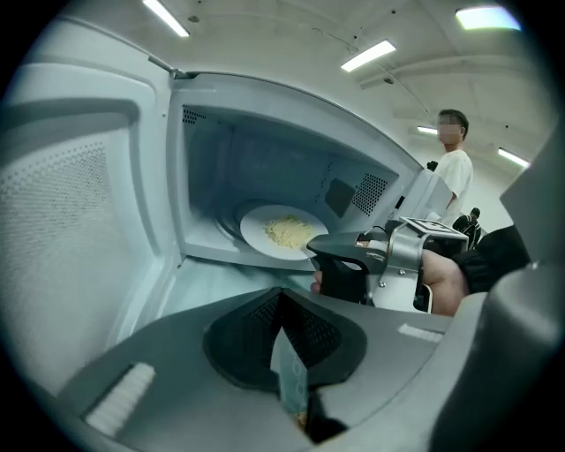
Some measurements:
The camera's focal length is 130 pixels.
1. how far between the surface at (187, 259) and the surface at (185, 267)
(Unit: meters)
About 0.015 metres.
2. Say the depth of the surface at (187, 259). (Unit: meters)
About 0.199 metres.
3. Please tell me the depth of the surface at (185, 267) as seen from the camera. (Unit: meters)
About 0.188 metres.
